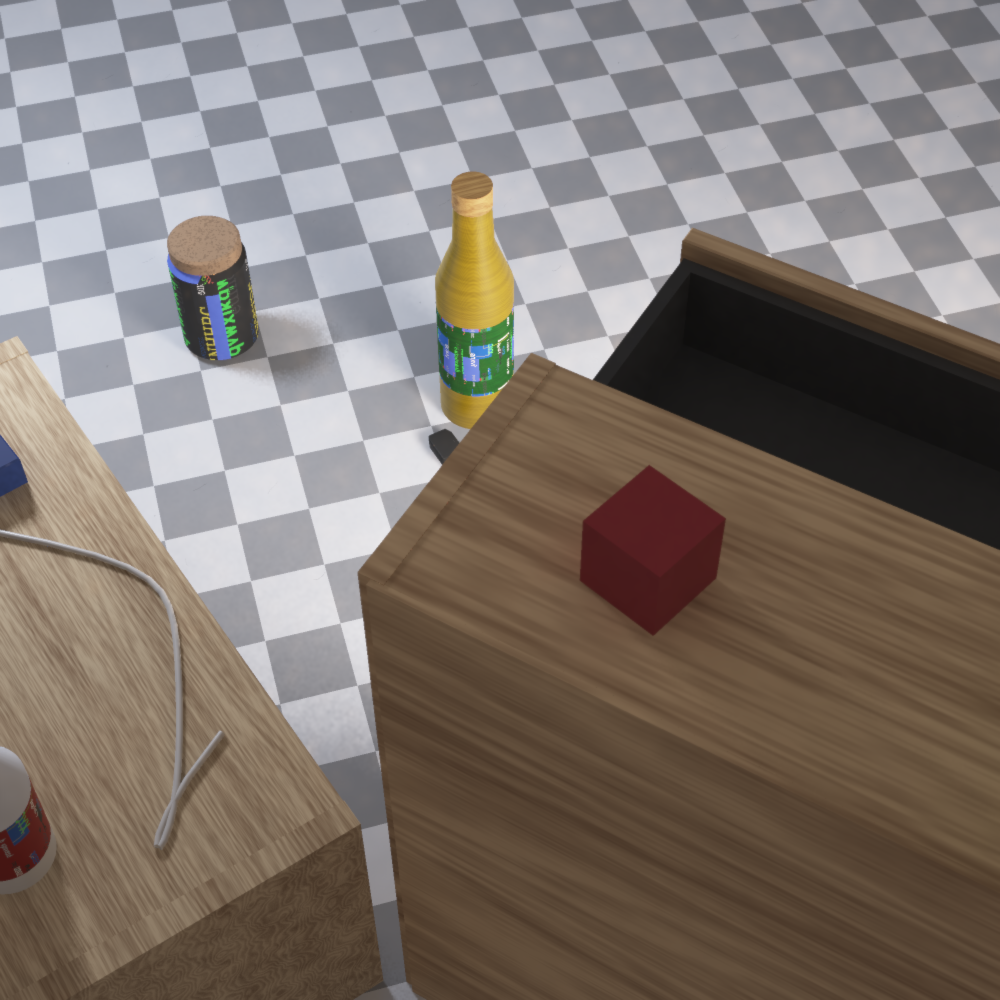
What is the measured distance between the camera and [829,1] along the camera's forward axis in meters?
1.735

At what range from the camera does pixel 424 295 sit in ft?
4.822

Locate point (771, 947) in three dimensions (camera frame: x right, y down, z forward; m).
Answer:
(0.124, 0.204, 0.771)

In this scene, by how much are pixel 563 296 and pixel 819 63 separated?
1.366ft

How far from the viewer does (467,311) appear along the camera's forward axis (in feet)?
4.161

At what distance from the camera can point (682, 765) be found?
27.52 inches

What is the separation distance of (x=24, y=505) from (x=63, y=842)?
241 millimetres

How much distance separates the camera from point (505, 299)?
4.180 ft

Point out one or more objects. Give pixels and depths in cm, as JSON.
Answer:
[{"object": "jar", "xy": [212, 287], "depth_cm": 135.0}]

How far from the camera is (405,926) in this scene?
3.282 ft

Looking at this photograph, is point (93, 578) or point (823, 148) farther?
point (823, 148)

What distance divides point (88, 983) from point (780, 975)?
349mm

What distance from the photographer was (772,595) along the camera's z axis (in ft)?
2.390

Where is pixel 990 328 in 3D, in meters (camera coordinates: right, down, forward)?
(0.417, -0.146, 1.441)

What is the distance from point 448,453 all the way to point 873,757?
706mm

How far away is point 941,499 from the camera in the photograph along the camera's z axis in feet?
2.842

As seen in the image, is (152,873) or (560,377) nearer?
(560,377)

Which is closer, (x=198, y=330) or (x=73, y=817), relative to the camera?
(x=73, y=817)
